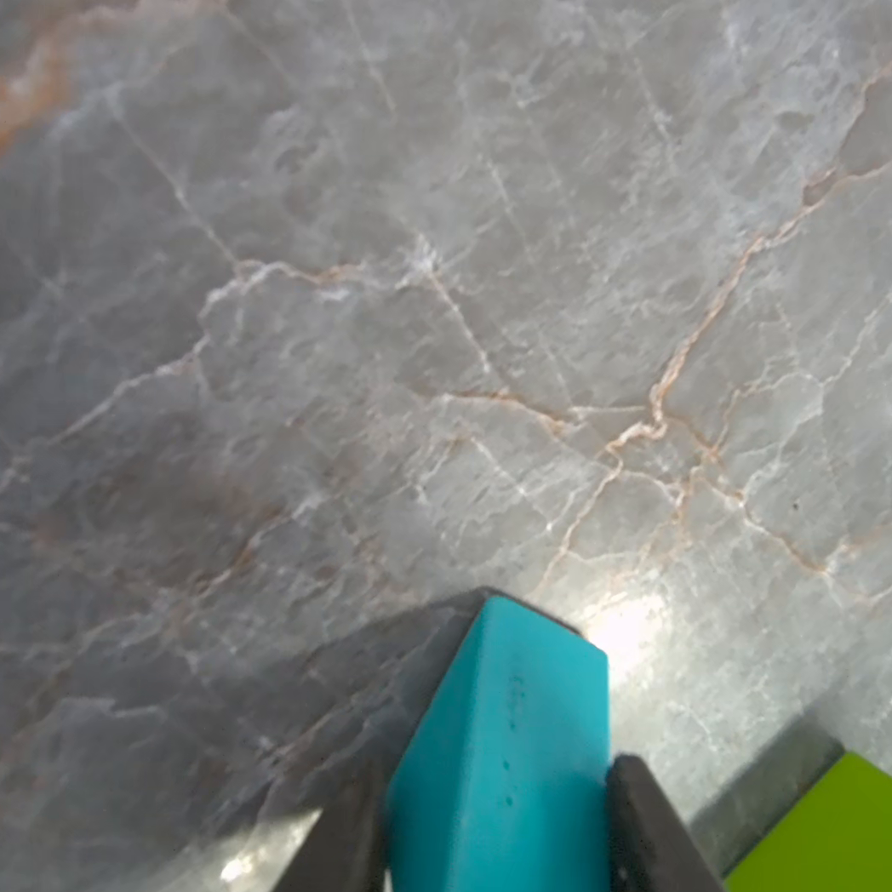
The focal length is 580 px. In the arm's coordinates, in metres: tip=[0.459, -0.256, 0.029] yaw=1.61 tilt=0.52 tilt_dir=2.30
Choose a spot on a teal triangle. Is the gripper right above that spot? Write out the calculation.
Teal triangle: pixel (498, 832)
Spot straight below the gripper: (482, 792)
Gap right in the picture ≈ -0.005 m, after correcting for the viewing angle (in raw pixels, the point is right of the landing spot)
Gap up in the picture ≈ 0.007 m, after correcting for the viewing angle (in raw pixels, the point is below the landing spot)
Picture right, in the arm's axes = (cos(yaw), sin(yaw)) = (cos(1.61), sin(1.61)) = (-0.039, 0.999)
Picture up, in the arm's axes = (-sin(yaw), cos(yaw)) = (-0.999, -0.039)
Move = gap right · picture right + gap up · picture up = -0.005 · (-0.039, 0.999) + 0.007 · (-0.999, -0.039) = (-0.007, -0.005) m
Target = tip + move = (0.459, -0.256) + (-0.007, -0.005) = (0.452, -0.261) m
Distance to move = √((-0.007)² + (-0.005)²) = 0.009 m
Lined up (within 0.02 m)? 0.009 < 0.02, so yes
